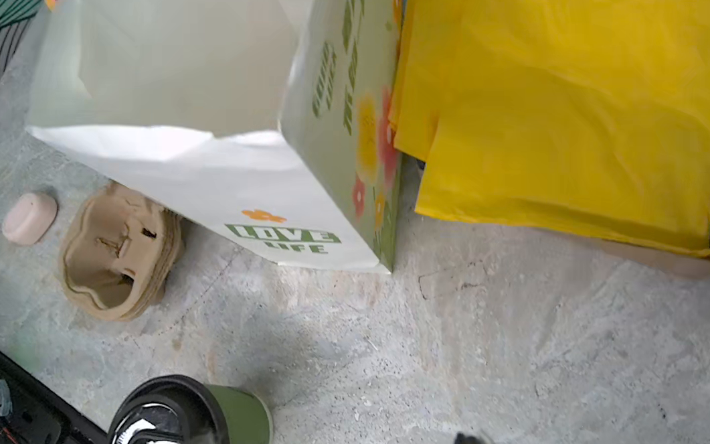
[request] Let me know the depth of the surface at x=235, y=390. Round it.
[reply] 0.36m
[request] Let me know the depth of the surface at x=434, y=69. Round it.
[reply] 0.34m
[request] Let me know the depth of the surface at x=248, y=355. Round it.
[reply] 0.41m
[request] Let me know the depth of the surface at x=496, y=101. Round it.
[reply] 0.34m
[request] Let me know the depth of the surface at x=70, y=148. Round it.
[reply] 0.18m
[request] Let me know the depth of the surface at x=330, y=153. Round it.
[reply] 0.20m
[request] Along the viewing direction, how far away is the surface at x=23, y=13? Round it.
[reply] 0.64m
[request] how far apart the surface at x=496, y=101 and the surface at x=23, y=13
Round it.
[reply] 0.70m
